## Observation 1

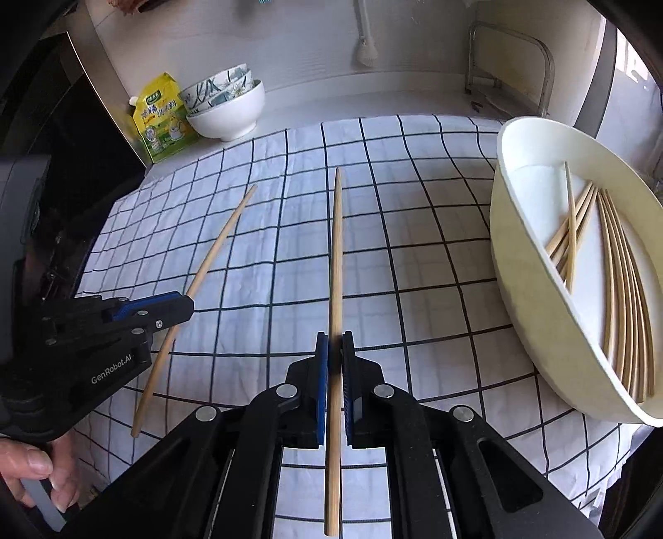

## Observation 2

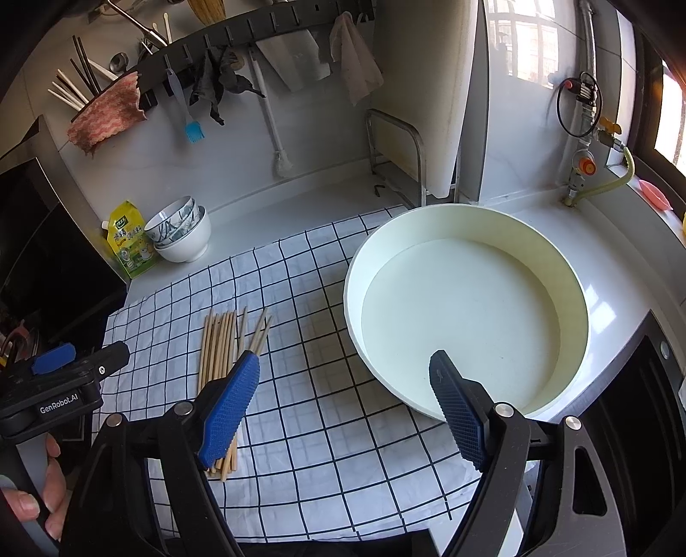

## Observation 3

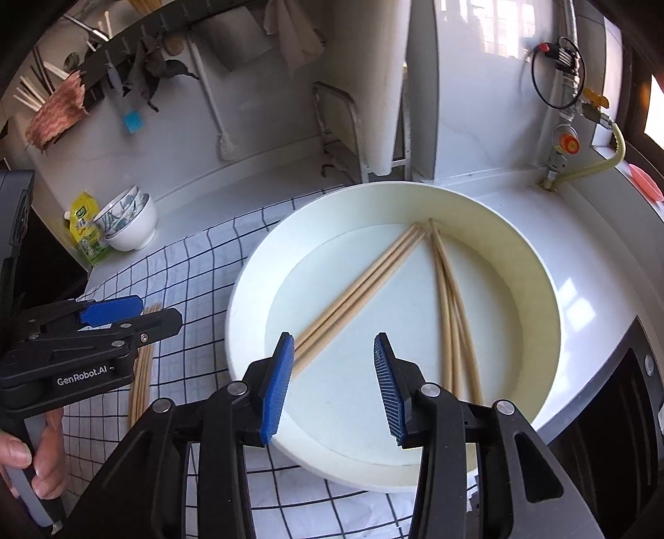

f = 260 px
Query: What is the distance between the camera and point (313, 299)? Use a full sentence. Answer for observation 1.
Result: Relative to the camera, point (313, 299) sits at a depth of 18.8 centimeters.
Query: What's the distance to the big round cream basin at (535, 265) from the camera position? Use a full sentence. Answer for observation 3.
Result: Measured from the camera, the big round cream basin at (535, 265) is 18.6 centimeters away.
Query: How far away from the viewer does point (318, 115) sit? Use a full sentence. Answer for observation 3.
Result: The depth of point (318, 115) is 42.5 centimeters.
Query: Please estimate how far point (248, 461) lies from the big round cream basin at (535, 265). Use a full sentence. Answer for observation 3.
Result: The straight-line distance between point (248, 461) and the big round cream basin at (535, 265) is 33.4 centimeters.
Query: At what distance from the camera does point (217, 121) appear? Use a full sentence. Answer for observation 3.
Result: The depth of point (217, 121) is 38.6 centimeters.
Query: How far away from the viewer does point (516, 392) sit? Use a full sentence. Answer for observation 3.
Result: The z-distance from the camera to point (516, 392) is 16.7 centimeters.
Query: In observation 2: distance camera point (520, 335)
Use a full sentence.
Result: Point (520, 335) has a depth from the camera of 26.0 centimeters.
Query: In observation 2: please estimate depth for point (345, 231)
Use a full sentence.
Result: From where the picture was taken, point (345, 231) is about 41.7 centimeters away.
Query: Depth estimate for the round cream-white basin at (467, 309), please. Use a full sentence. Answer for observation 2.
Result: The camera sees the round cream-white basin at (467, 309) at a depth of 29.5 centimeters.
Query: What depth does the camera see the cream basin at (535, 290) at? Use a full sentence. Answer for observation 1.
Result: The image puts the cream basin at (535, 290) at a depth of 9.9 centimeters.
